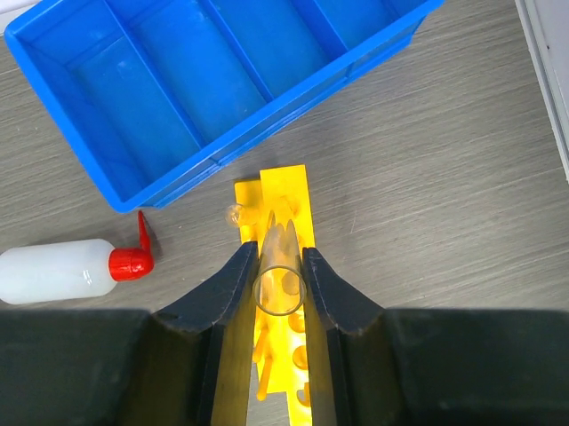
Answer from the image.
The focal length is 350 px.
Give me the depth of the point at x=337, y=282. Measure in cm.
Roughly 10.0 centimeters
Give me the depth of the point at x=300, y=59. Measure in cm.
Roughly 37.8 centimeters
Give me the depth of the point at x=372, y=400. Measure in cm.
Roughly 4.8 centimeters
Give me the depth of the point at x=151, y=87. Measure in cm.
Roughly 38.4 centimeters
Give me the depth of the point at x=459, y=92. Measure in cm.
Roughly 38.0 centimeters
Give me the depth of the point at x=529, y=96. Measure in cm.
Roughly 37.8 centimeters
